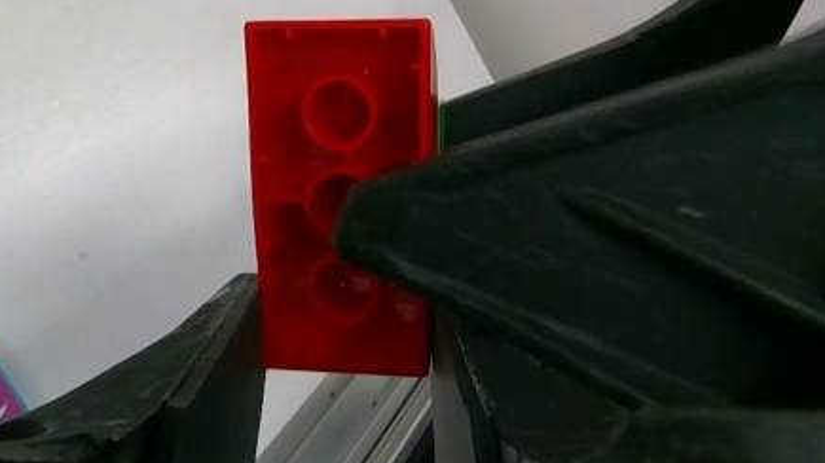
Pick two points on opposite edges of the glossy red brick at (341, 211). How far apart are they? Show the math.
Real size ~ 6.2 cm
Endpoints: (341, 21), (341, 370)
Size in pixels = 370 - 21 = 349 px
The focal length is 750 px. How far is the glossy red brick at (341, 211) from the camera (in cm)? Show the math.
Depth = focal length * real size / size in pixels = 750 * 6.2 / 349 = 13.3 cm
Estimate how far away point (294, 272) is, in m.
0.136
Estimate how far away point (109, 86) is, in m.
0.377
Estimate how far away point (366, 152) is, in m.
0.128
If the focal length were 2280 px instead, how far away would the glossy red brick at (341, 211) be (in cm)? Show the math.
Depth = focal length * real size / size in pixels = 2280 * 6.2 / 349 = 40.5 cm
